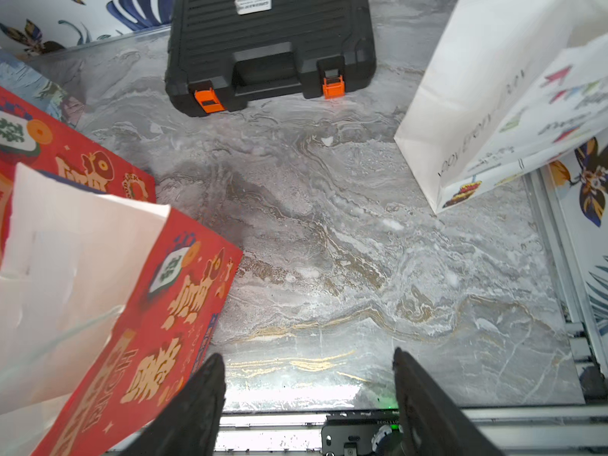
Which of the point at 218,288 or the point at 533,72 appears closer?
the point at 533,72

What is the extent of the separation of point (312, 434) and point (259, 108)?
521mm

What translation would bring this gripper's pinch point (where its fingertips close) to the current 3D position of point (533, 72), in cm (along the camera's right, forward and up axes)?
(15.4, 7.1, 14.8)

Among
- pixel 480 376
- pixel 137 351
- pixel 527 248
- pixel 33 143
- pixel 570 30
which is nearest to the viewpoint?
pixel 570 30

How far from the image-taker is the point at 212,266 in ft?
1.006

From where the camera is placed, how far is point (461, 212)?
15.52 inches

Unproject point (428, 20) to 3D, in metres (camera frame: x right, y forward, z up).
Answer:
(0.242, 0.481, 0.376)

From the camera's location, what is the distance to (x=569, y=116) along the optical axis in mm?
226

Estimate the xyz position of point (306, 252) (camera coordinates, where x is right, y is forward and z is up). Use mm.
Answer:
(5, 424, -37)

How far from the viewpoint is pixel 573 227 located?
36.3cm

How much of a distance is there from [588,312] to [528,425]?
17.1 centimetres

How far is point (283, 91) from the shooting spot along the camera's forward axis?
457 mm

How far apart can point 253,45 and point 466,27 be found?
0.351 meters

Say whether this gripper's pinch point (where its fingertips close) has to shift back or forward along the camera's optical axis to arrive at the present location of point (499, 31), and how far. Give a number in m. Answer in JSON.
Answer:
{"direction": "forward", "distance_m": 0.109}

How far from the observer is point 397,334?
0.374 metres

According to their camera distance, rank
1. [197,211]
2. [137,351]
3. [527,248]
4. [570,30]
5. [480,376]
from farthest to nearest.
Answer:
[197,211]
[527,248]
[480,376]
[137,351]
[570,30]

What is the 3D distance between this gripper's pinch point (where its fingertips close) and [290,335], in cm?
32.4

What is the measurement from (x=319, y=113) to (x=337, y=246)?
23.8cm

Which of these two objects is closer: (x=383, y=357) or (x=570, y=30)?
(x=570, y=30)

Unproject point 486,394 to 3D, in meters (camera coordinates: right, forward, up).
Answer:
(0.246, 0.338, -0.208)

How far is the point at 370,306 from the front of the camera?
15.30 inches

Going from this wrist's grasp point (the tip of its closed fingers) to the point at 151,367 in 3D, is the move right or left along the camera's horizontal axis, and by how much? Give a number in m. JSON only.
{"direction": "left", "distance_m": 0.148}

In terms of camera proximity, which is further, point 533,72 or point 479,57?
point 479,57

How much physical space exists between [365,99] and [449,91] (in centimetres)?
21.7

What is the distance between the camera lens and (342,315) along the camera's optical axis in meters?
0.393

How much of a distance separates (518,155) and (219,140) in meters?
0.477

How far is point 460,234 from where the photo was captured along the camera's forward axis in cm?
38.7
